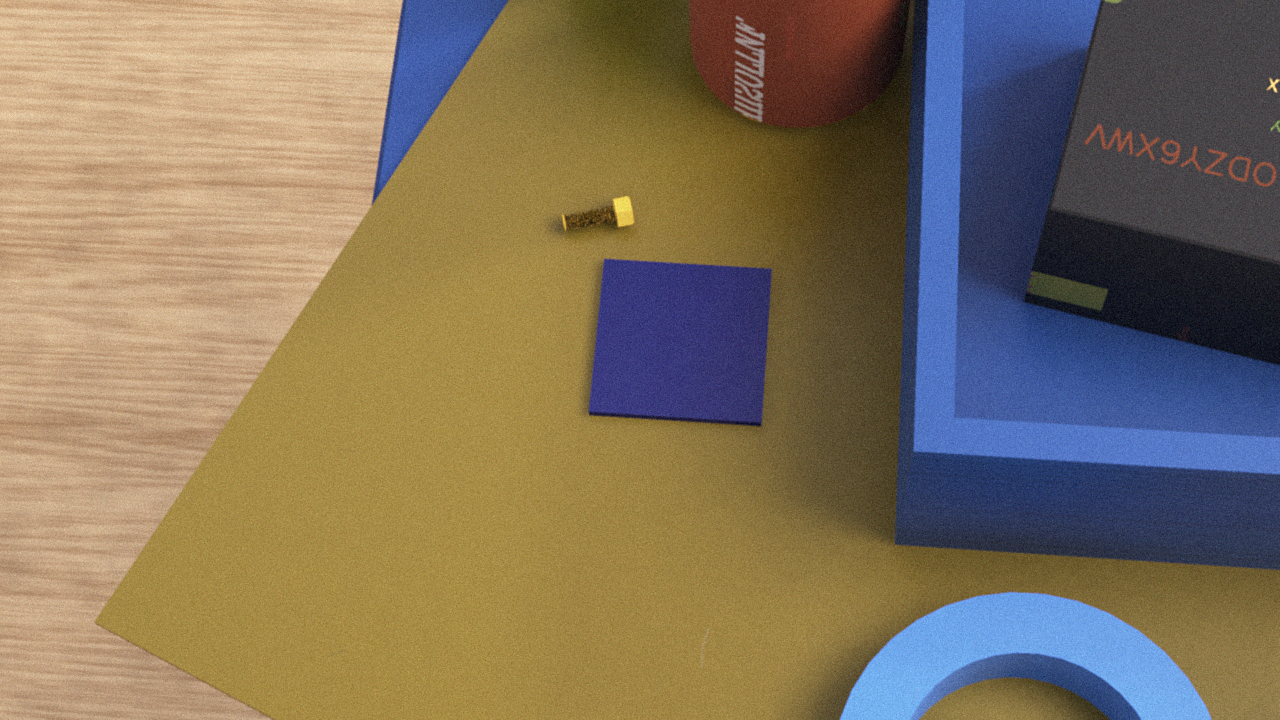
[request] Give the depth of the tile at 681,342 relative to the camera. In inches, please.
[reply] 29.3 in
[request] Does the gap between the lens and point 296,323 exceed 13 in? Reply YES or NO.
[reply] YES
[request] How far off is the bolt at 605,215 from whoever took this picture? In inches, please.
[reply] 30.0 in
